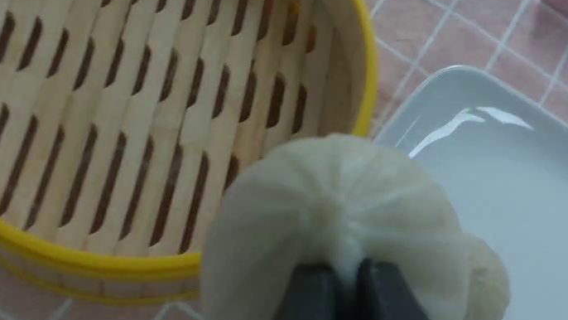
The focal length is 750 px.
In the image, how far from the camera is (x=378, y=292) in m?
0.102

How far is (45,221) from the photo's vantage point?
34.8 centimetres

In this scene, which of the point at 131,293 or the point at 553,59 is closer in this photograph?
the point at 131,293

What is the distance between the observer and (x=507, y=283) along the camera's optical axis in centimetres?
37.2

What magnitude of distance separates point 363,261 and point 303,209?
0.012 meters

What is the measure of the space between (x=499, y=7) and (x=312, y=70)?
14.5 centimetres

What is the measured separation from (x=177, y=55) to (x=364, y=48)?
3.94 inches

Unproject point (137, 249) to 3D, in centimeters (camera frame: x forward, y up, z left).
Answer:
(35.1, -4.1, 6.7)

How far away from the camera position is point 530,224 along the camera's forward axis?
0.414 m

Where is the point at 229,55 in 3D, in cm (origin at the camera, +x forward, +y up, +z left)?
(39.7, 5.6, 2.9)

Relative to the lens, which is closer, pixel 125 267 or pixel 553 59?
pixel 125 267

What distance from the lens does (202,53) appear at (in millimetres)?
395

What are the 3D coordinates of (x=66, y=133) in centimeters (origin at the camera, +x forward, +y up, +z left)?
(36.5, 1.3, 10.5)

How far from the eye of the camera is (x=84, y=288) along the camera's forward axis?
1.119 ft

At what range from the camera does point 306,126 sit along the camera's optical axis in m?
0.390

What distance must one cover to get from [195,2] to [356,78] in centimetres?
10.0

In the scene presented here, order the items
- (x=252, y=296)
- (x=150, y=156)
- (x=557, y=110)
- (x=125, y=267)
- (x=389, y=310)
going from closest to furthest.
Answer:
1. (x=389, y=310)
2. (x=252, y=296)
3. (x=125, y=267)
4. (x=150, y=156)
5. (x=557, y=110)

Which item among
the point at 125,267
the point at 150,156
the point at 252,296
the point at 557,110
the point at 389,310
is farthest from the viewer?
the point at 557,110

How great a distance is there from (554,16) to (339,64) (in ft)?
0.535

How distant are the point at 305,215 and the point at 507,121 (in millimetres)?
344

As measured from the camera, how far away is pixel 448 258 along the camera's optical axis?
12.2 cm

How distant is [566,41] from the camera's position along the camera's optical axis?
46.5cm

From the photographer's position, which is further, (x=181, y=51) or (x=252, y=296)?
(x=181, y=51)
